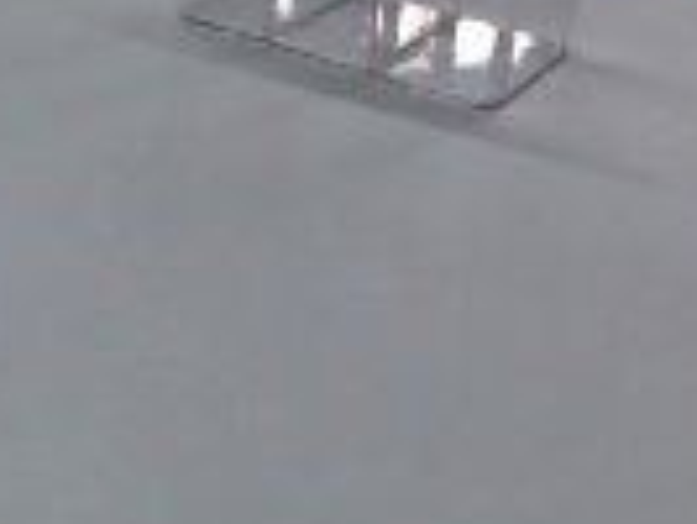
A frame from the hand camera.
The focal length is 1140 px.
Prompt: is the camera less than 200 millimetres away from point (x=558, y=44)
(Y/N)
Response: N

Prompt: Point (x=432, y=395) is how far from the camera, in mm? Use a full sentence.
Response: Point (x=432, y=395) lies at roughly 255 millimetres from the camera.

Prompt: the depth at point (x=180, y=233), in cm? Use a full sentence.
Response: Relative to the camera, point (x=180, y=233) sits at a depth of 30.2 centimetres.

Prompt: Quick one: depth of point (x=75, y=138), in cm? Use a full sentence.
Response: In this image, the depth of point (x=75, y=138) is roughly 33.9 centimetres.

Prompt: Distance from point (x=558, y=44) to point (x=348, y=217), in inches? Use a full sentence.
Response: The straight-line distance between point (x=348, y=217) and point (x=558, y=44) is 4.4 inches.

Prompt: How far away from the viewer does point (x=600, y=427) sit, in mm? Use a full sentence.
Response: From the viewpoint of this photo, point (x=600, y=427) is 251 millimetres away.

